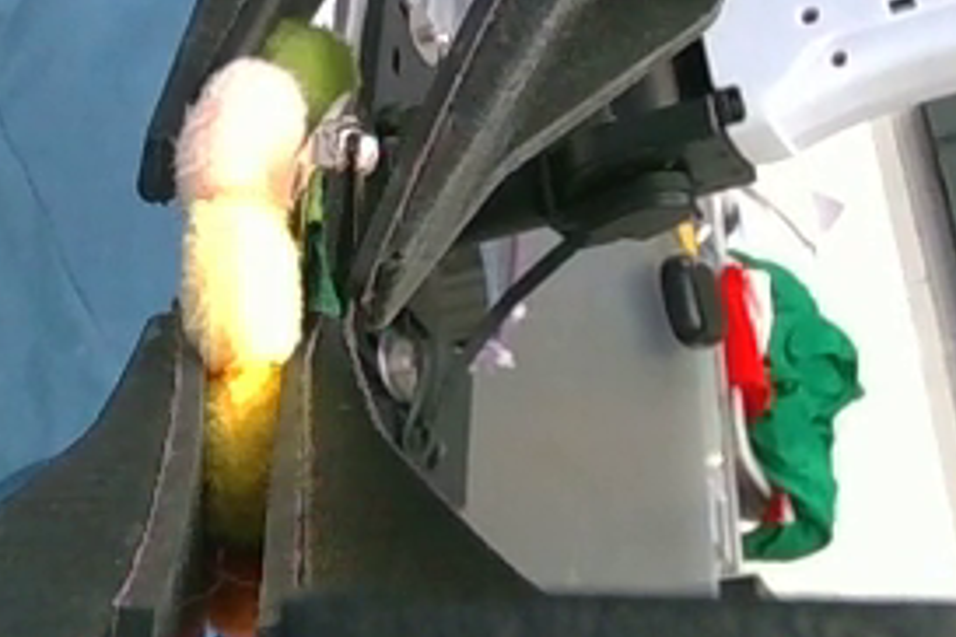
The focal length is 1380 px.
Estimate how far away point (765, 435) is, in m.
1.18
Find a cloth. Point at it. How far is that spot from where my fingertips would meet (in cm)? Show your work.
Where the fingertips would meet: pixel (257, 349), depth ≈ 14.9 cm
Cloth: pixel (810, 351), depth ≈ 122.3 cm
Forward = object depth - fingertip depth = 122.3 - 14.9 = 107.4 cm
Right of the fingertips ≈ 44.5 cm
Down from the fingertips ≈ 13.9 cm
Distance = sqrt(forward^2 + right^2 + down^2) = sqrt(107.4^2 + 44.5^2 + 13.9^2) = 117.1 cm
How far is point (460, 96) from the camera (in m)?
0.14
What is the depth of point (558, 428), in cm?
69.3
